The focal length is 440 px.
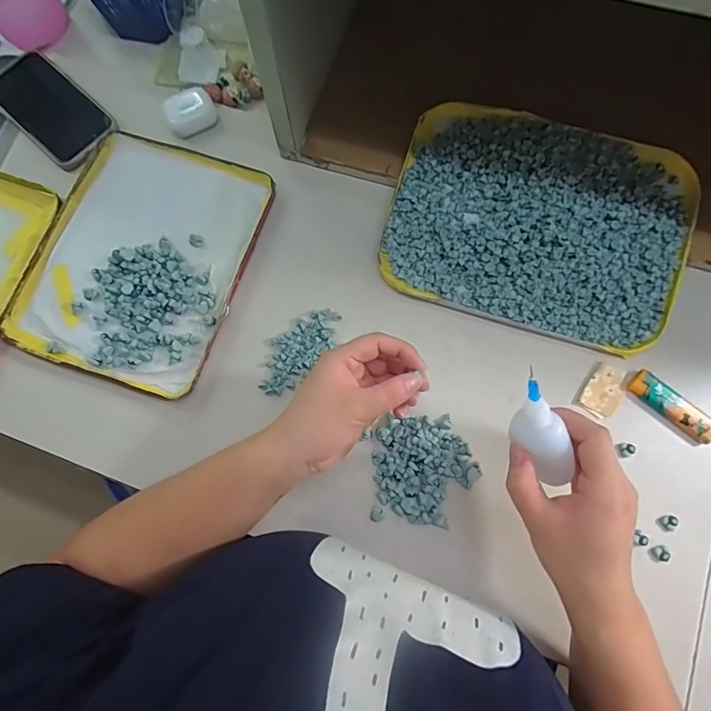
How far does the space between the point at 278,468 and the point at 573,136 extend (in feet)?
1.356

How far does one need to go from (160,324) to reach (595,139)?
458 mm

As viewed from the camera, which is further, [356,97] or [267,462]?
[356,97]

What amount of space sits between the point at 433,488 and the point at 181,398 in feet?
0.795

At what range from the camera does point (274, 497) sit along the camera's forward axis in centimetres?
34.2

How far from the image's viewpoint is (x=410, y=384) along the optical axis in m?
0.323

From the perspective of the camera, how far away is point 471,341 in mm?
421

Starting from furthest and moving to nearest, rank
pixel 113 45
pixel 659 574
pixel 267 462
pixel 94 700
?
pixel 113 45 > pixel 659 574 > pixel 267 462 > pixel 94 700

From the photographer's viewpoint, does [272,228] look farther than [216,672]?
Yes

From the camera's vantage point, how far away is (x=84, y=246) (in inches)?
17.76

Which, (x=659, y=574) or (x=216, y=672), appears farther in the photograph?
(x=659, y=574)

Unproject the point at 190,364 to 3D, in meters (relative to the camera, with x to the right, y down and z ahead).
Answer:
(-0.156, 0.009, 0.417)

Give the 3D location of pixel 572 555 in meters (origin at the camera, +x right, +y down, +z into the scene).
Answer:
(0.135, 0.124, 0.274)

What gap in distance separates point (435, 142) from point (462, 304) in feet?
0.565

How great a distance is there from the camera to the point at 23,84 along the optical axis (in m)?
0.509

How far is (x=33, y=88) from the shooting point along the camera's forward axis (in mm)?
505

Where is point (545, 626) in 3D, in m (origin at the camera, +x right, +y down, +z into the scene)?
(0.145, 0.207, 0.338)

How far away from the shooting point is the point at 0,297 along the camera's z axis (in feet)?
1.421

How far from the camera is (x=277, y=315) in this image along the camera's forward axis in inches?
17.08

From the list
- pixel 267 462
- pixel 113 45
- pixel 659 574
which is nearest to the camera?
pixel 267 462

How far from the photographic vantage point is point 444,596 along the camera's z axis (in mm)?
307

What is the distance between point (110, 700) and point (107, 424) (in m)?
0.274

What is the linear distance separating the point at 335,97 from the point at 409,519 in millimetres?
547
